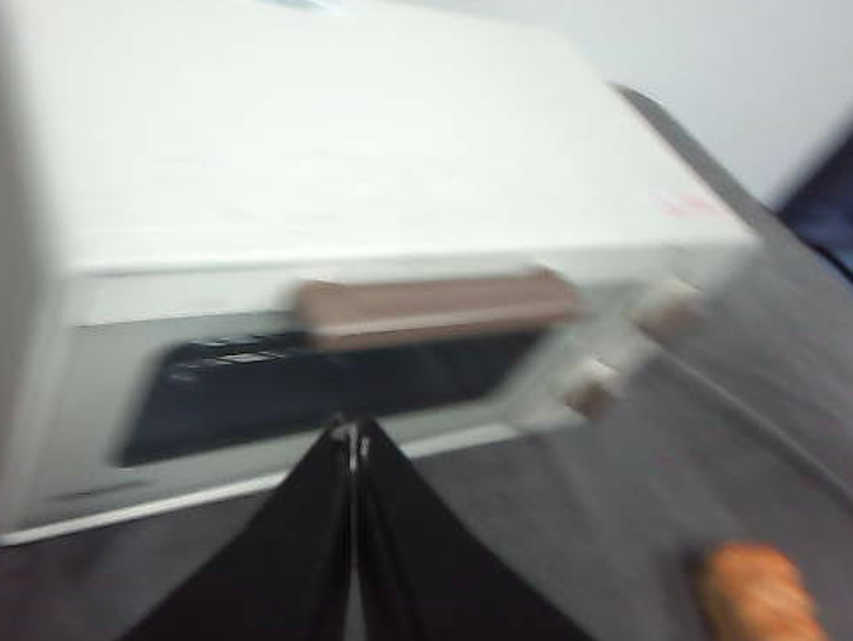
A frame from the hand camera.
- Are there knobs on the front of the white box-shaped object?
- Yes, there are two knobs on its front.
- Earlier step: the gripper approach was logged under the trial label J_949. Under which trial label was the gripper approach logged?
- The gripper approach was logged under the trial label J_949.
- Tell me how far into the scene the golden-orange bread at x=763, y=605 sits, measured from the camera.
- The golden-orange bread at x=763, y=605 sits about 47.2 cm away.
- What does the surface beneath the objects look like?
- The objects rest on a dark grey surface.
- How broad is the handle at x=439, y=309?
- Somewhere near 2.4 cm.
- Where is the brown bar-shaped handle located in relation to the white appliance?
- The brown handle is on the front of the white appliance, above its dark window.
